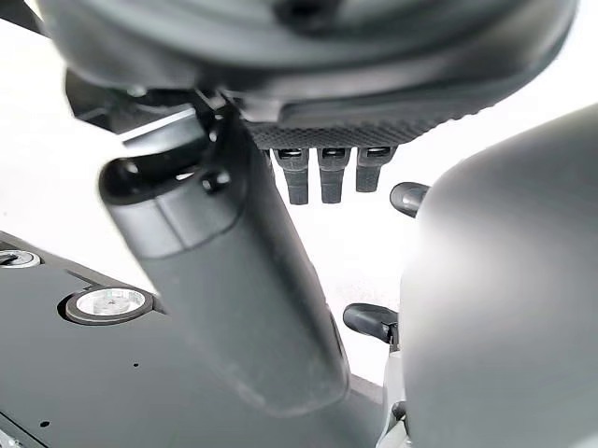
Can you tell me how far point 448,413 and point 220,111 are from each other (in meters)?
0.10

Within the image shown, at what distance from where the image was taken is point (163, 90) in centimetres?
5.1

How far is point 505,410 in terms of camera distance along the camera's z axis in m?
0.09

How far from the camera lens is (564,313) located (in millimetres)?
79

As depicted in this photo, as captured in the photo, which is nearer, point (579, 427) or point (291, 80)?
point (291, 80)

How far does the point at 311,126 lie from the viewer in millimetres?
67

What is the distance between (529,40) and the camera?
0.147ft

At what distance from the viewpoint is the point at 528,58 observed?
48 mm

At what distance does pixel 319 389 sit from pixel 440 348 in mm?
38

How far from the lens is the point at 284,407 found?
2.94 inches

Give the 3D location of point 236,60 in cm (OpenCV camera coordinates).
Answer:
(-0.9, -2.8, 4.5)

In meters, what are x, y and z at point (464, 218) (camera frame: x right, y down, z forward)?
(0.050, -0.004, 0.081)

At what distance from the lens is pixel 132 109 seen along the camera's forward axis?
2.02 inches

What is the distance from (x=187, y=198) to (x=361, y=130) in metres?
0.05

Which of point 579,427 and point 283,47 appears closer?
point 283,47

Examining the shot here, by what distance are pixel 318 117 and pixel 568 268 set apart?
0.09 meters

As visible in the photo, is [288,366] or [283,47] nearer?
[283,47]

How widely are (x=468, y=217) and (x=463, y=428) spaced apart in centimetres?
5.7

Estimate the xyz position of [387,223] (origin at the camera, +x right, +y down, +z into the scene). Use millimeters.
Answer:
(190, -20, 575)

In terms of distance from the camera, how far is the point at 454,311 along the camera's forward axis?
0.08 meters
